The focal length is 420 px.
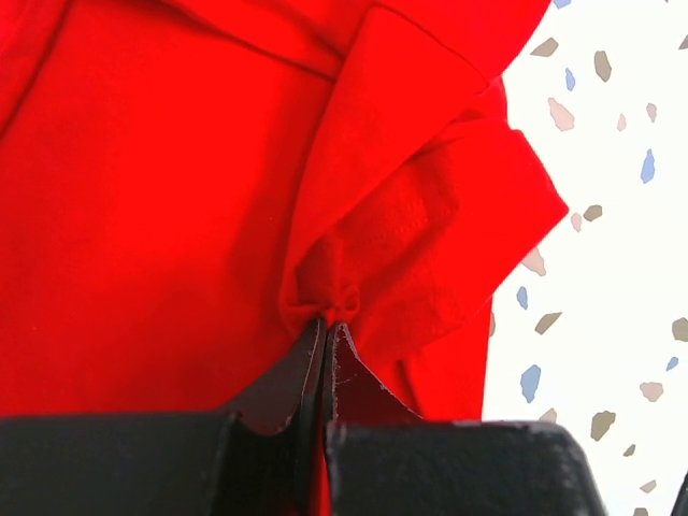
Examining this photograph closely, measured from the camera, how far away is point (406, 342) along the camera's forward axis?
15.3 cm

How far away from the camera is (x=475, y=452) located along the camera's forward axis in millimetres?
32

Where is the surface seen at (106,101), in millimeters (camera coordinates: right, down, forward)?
(-77, -50, 131)

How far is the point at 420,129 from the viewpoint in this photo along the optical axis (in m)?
0.148

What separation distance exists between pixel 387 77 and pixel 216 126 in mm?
61

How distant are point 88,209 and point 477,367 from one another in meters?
0.155

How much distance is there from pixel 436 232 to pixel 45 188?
0.129m

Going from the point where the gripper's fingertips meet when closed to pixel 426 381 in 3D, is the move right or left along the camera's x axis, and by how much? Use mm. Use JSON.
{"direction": "right", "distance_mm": 38}

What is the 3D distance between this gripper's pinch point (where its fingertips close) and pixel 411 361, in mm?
38

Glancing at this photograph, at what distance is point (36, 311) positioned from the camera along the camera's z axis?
130 millimetres

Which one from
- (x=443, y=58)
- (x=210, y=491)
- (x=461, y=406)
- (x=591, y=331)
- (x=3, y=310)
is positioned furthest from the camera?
(x=591, y=331)

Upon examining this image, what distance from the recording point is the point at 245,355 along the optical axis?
0.150 meters

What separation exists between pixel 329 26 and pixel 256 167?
0.055 m

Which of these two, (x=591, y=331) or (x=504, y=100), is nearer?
(x=504, y=100)

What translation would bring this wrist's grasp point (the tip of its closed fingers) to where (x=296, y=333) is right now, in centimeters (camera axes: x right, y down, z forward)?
(-1.1, 0.1, 0.1)

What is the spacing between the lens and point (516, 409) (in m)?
0.200

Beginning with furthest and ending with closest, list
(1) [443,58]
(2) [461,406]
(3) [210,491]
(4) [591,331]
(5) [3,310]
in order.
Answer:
(4) [591,331] → (2) [461,406] → (1) [443,58] → (5) [3,310] → (3) [210,491]

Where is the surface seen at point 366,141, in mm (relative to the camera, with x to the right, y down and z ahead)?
(5, -42, 145)

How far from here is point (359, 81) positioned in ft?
0.477

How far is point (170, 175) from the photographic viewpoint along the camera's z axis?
5.47 inches

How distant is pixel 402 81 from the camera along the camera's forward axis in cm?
14.6

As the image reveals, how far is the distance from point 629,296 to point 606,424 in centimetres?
7.0

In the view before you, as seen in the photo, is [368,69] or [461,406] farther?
[461,406]

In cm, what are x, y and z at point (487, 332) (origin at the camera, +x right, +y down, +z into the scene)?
(5.9, 3.1, 18.0)

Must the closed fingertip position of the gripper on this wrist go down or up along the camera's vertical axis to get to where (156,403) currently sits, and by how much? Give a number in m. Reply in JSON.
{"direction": "down", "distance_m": 0.025}

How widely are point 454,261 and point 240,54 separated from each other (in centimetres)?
10.5

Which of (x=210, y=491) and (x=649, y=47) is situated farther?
(x=649, y=47)
